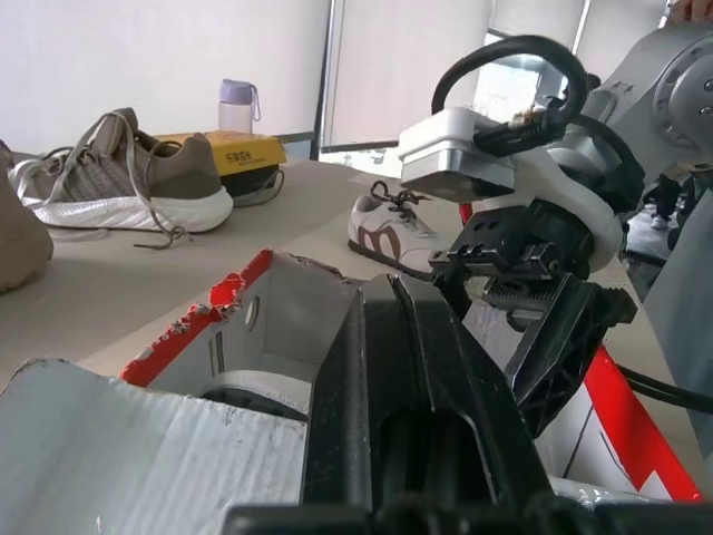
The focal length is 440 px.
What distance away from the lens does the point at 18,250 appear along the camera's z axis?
331 millimetres

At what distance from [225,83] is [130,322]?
0.465 m

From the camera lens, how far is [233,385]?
17.0 centimetres

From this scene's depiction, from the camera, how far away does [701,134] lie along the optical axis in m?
0.210

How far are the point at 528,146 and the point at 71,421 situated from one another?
17.2 cm

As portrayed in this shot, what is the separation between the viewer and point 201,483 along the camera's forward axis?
0.117 metres

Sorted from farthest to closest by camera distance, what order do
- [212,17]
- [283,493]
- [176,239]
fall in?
1. [212,17]
2. [176,239]
3. [283,493]

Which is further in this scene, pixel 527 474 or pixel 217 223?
pixel 217 223

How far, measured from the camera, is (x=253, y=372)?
0.585ft

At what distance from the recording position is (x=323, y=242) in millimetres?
502

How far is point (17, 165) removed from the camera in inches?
16.76

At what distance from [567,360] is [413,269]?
0.296 m

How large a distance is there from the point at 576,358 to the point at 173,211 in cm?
41.2

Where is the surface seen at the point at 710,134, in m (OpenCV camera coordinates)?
(0.171, -0.065, 0.209)

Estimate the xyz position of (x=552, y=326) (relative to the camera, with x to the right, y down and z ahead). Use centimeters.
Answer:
(7.2, 2.1, 16.0)

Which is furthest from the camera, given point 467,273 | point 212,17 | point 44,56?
point 212,17

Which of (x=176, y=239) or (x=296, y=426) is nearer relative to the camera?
(x=296, y=426)

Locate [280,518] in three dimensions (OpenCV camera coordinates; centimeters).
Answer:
(-0.9, 3.1, 5.4)

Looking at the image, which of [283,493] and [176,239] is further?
[176,239]

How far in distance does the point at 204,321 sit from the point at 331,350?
0.145 m

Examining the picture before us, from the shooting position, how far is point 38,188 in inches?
17.09

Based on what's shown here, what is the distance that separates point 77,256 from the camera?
0.398 meters
